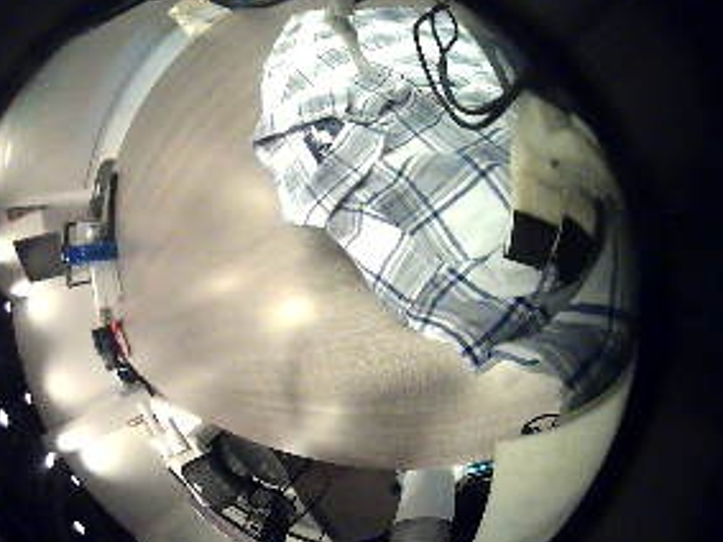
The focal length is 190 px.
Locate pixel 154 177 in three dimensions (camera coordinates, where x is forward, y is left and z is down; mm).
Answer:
(238, 416, -239)

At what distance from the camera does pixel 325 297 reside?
17.5 cm

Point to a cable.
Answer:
(443,95)

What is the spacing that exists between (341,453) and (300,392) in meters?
0.108

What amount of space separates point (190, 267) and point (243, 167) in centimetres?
17.5

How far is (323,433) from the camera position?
184mm

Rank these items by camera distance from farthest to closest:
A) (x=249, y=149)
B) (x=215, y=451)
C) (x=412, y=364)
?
(x=215, y=451) → (x=249, y=149) → (x=412, y=364)

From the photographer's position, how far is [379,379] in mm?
168

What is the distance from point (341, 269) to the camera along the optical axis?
0.560ft

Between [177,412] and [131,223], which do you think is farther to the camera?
[177,412]

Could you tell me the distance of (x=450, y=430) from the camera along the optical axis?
0.507 feet

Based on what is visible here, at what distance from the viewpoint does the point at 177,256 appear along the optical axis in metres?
0.224

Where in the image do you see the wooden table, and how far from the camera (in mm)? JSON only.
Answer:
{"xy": [223, 272], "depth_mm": 201}

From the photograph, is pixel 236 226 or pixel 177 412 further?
pixel 177 412

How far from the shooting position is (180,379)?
0.847 feet

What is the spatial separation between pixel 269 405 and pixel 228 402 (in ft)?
0.351

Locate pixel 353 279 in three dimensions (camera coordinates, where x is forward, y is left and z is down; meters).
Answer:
(0.169, 0.006, 0.008)

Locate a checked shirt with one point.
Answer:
(415, 195)

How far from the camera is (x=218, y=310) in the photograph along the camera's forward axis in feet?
0.680

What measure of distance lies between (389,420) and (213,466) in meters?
1.341
